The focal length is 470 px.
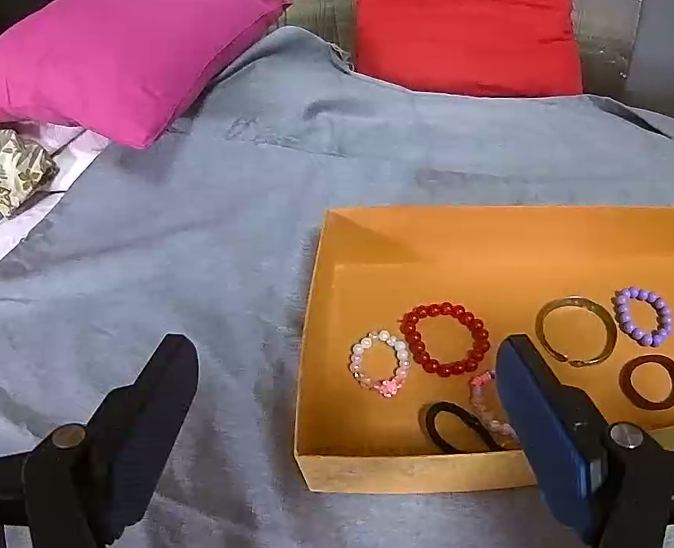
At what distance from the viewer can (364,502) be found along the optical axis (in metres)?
0.263

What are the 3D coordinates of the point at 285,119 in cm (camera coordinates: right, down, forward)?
(-6.2, -18.3, 53.7)

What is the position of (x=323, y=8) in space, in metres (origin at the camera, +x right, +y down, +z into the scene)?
(-0.031, -0.553, 0.872)

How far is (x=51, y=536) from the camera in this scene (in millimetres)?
53

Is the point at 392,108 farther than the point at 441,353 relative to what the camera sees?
Yes

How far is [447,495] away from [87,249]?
402 millimetres

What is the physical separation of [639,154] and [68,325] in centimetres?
67.5

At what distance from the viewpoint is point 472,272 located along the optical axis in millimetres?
381

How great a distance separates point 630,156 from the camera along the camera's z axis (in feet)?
1.644

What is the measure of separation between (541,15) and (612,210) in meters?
0.516

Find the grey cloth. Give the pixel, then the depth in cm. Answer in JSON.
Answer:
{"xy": [159, 258], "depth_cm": 42.2}

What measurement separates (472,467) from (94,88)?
18.35 inches

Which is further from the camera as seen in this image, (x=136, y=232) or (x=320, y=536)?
(x=136, y=232)

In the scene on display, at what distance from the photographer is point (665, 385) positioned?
27.9 centimetres

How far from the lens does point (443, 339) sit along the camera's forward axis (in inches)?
13.32

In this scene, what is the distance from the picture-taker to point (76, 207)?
490 mm

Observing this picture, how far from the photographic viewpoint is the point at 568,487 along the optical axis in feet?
0.234

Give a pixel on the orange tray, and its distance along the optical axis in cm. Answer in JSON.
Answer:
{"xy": [511, 227], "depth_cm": 35.8}

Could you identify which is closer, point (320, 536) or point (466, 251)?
point (320, 536)
